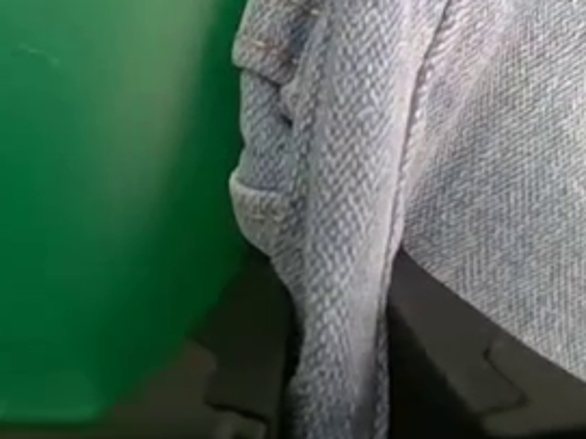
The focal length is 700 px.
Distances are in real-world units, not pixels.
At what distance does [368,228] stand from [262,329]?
19 millimetres

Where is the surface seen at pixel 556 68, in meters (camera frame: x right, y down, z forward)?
(0.043, -0.025, 0.115)

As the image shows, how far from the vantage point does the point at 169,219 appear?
0.097 m

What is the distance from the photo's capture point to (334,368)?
0.082m

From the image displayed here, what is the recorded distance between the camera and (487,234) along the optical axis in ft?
0.377

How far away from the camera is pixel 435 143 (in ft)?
0.362

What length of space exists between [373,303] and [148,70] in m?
0.043

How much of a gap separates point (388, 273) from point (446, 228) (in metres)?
0.026

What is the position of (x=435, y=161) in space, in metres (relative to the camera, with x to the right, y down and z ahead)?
(0.022, -0.009, 0.111)

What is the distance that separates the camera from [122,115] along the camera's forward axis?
0.093 metres

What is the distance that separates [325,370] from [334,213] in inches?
0.73

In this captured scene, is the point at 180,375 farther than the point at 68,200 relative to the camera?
No

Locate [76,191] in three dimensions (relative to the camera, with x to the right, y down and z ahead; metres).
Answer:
(-0.029, -0.004, 0.092)

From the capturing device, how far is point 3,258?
0.294 ft

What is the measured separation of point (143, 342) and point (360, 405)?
0.032m

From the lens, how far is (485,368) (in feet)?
0.227

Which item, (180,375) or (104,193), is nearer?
(180,375)

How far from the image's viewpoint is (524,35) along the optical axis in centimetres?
11.3

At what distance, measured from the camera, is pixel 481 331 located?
0.077 metres

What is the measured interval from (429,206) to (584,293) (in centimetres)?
3.2
